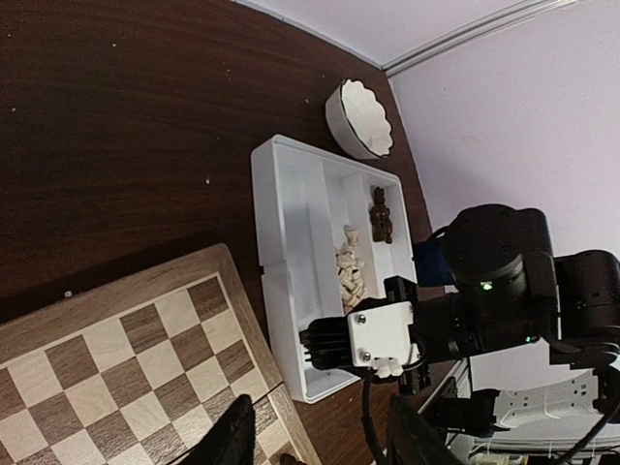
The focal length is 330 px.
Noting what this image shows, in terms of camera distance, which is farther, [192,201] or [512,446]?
[512,446]

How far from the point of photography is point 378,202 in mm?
510

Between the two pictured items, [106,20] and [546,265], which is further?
[106,20]

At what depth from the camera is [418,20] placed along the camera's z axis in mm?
556

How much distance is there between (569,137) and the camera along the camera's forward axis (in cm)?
50.9

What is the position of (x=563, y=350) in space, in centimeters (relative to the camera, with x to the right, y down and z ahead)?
(17.1, 7.6, 17.5)

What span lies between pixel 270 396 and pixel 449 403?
1.391 feet

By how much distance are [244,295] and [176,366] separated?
0.089 meters

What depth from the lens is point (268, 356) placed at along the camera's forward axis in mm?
288

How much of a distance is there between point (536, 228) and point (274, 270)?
0.232 metres

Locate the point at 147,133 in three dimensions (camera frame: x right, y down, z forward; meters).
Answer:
(-0.159, -0.101, 0.264)

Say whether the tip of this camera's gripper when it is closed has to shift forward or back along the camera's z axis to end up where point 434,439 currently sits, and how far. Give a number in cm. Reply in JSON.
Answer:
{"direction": "back", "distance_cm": 2.8}

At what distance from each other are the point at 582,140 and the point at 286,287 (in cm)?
64.5

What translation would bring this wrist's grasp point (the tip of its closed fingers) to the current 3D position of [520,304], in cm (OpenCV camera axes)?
(13.5, -1.1, 9.4)

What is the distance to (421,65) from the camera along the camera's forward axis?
0.696 m

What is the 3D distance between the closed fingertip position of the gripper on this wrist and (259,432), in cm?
21.3

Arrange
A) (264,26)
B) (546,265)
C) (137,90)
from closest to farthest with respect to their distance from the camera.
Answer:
(546,265)
(137,90)
(264,26)

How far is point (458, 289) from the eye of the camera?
0.194 m

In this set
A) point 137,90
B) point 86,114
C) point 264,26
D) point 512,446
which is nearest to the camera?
point 86,114

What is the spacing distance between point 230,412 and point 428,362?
0.213 metres

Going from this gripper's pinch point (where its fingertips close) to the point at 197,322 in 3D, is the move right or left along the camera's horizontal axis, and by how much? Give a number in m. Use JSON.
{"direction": "left", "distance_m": 0.098}

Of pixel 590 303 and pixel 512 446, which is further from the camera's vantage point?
pixel 512 446

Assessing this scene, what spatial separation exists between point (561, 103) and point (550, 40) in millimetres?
149

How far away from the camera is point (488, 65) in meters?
0.593

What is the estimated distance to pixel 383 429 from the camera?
43.1 cm

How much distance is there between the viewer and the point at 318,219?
390 millimetres

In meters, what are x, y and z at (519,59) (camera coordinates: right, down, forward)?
(0.442, -0.399, 0.545)
